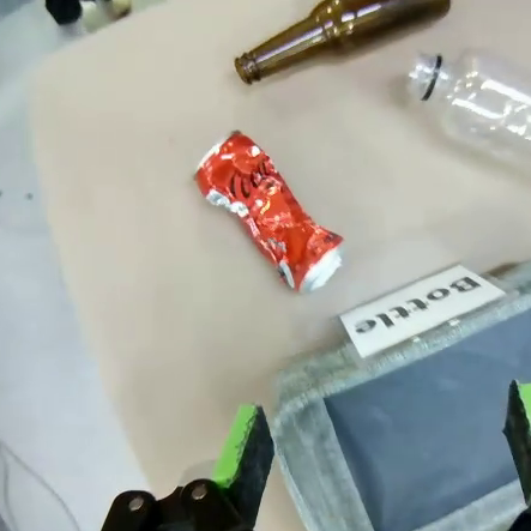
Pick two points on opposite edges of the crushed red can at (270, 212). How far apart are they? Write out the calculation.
Actual size ~ 12.7 cm
Edges: (210, 149), (330, 275)
Apparent size = sqrt((330 - 210)**2 + (275 - 149)**2) = 174 px
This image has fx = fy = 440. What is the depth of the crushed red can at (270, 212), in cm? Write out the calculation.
Distance from the camera = focal length * actual size / apparent size = 440 * 12.7 / 174 = 32.1 cm
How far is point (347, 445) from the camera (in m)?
0.340
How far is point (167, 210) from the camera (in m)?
0.337
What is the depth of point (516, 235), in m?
0.354
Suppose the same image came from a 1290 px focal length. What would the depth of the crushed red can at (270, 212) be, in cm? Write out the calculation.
Distance from the camera = focal length * actual size / apparent size = 1290 * 12.7 / 174 = 94.2 cm
